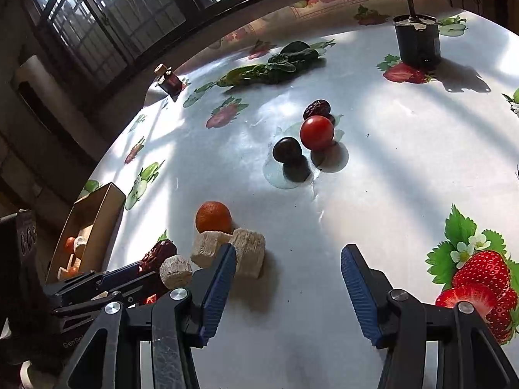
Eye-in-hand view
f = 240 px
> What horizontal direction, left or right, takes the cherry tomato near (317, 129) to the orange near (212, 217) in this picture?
left
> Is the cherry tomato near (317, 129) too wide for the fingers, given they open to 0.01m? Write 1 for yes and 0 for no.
1
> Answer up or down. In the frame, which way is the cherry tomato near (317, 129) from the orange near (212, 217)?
up
